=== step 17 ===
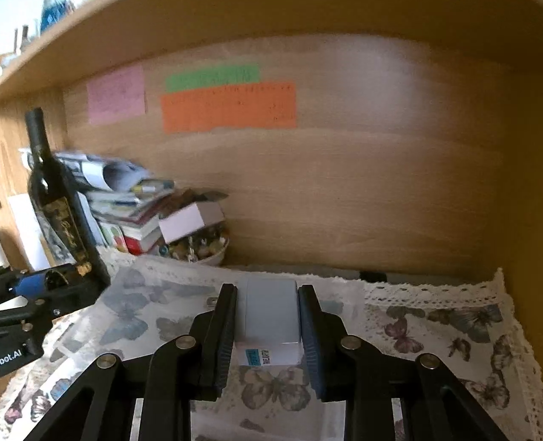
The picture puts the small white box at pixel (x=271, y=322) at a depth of 0.104 m.
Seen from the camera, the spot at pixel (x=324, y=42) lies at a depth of 0.264 m.
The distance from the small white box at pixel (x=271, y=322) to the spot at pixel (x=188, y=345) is 0.040 m.
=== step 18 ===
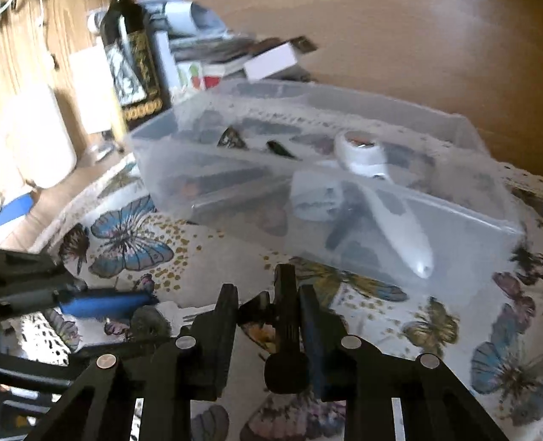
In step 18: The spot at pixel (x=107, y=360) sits 0.061 m from the camera.
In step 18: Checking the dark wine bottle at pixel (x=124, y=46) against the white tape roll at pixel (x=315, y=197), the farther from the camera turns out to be the dark wine bottle.
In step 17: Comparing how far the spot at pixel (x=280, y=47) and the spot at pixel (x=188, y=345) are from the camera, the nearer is the spot at pixel (x=188, y=345).
